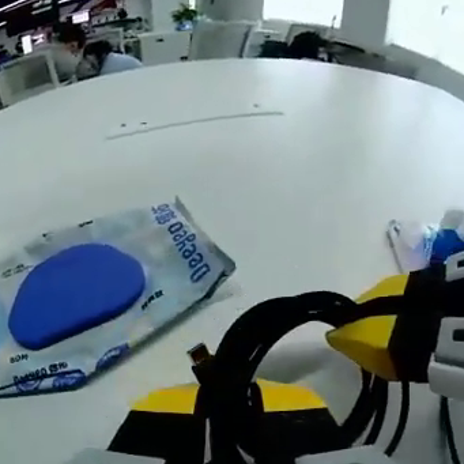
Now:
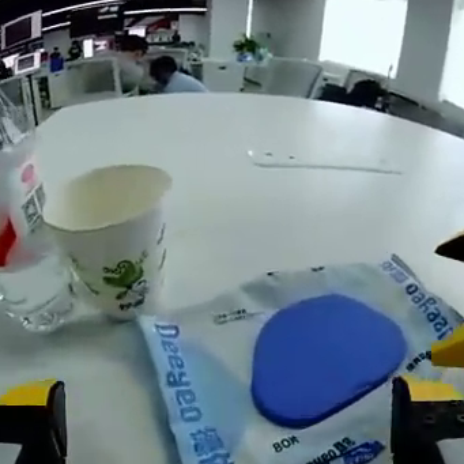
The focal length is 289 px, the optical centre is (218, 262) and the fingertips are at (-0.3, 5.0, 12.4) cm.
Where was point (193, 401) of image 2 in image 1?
out of view
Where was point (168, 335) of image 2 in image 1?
out of view
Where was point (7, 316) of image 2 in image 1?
out of view
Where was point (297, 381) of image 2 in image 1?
[36, 314]
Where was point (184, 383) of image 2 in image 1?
out of view
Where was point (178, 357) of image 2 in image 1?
out of view
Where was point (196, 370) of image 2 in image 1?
out of view
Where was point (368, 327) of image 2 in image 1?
[110, 268]
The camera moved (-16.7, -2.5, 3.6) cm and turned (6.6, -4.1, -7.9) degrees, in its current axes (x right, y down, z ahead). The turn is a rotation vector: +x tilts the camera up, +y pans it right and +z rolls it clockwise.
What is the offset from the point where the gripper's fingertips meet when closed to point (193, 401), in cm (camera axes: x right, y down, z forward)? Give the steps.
Same point in image 1: out of view, so can't triangulate
Depth by eye ≈ 13.5 cm
Right of the camera ≈ -1.3 cm
Down from the camera ≈ 7.1 cm
Offset = (right, down, depth) - fingertips = (-1.3, 7.1, 13.5) - (-0.3, 5.0, 12.4) = (-1.0, 2.1, 1.1) cm
Between the fingers? no
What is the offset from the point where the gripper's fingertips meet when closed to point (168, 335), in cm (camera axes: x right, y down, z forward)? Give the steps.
Same point in image 1: out of view, so can't triangulate
Depth by eye ≈ 15.6 cm
Right of the camera ≈ -2.8 cm
Down from the camera ≈ 4.1 cm
Offset = (right, down, depth) - fingertips = (-2.8, 4.1, 15.6) - (-0.3, 5.0, 12.4) = (-2.5, -0.9, 3.2) cm
Between the fingers? no
